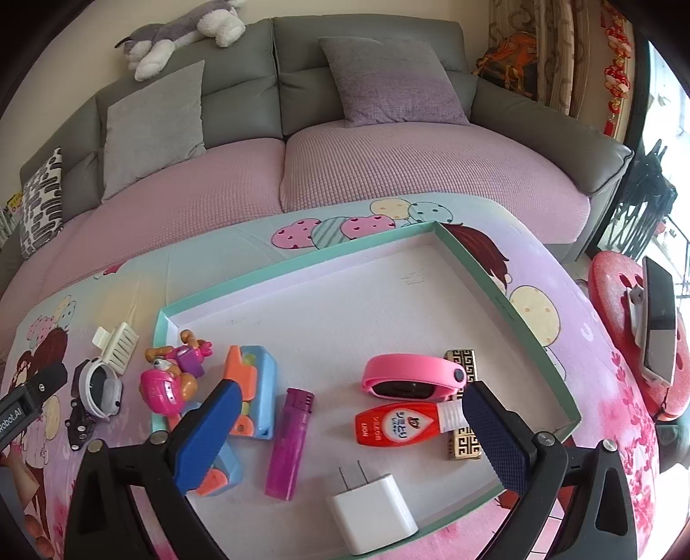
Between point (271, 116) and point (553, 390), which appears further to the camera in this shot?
point (271, 116)

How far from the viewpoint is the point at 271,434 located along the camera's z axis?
6.17 inches

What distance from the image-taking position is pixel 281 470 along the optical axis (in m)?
0.143

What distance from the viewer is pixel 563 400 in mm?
140

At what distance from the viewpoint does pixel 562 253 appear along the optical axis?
60.2cm

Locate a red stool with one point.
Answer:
(621,310)

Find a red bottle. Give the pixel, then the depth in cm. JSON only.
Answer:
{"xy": [395, 424], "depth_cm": 14.4}

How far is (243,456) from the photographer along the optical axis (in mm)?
156

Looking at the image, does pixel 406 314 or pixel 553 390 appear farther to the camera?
pixel 406 314

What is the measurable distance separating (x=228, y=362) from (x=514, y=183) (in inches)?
22.74

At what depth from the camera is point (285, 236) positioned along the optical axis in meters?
0.300

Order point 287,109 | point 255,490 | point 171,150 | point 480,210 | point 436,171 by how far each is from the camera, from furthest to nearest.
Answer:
point 287,109
point 171,150
point 436,171
point 480,210
point 255,490

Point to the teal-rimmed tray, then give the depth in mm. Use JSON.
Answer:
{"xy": [298, 262], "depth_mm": 233}

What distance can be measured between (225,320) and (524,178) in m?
0.614

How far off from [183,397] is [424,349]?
7.20 inches

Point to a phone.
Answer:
(657, 318)

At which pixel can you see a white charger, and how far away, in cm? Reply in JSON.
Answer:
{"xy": [372, 514], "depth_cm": 11.2}

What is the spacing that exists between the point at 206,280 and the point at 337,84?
707 mm

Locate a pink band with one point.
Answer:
(410, 379)

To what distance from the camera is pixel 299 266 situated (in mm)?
236

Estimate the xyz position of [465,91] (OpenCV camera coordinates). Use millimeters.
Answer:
(444, -817, 701)

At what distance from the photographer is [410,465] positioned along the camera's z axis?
0.490 feet

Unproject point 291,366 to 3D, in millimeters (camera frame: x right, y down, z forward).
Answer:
(-45, 48, 199)
